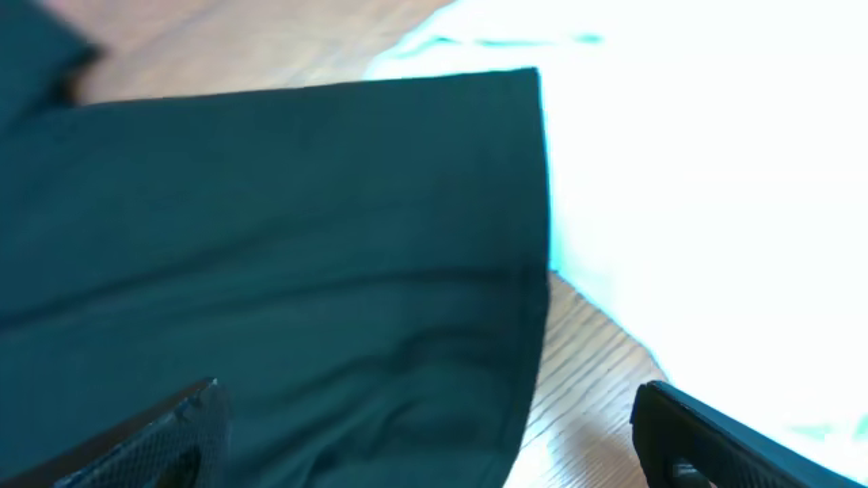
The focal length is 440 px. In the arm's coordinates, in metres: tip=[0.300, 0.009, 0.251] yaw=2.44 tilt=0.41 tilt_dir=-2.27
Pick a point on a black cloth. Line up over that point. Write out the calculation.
Black cloth: pixel (278, 241)
Where the gripper would land: (431, 280)
Error right in the picture ≈ -0.125 m
Error up in the picture ≈ 0.030 m
Picture right, in the arm's axes = (cos(yaw), sin(yaw)) = (cos(2.44), sin(2.44)) = (-0.764, 0.645)
Picture up, in the arm's axes = (-sin(yaw), cos(yaw)) = (-0.645, -0.764)
Move = error right · picture right + error up · picture up = -0.125 · (-0.764, 0.645) + 0.030 · (-0.645, -0.764) = (0.076, -0.104) m
New position = tip + move = (0.300, 0.009) + (0.076, -0.104) = (0.376, -0.095) m
Distance to move = √(0.076² + (-0.104)²) = 0.129 m
Lined up already (within 0.02 m)? 0.129 ≥ 0.02, so no
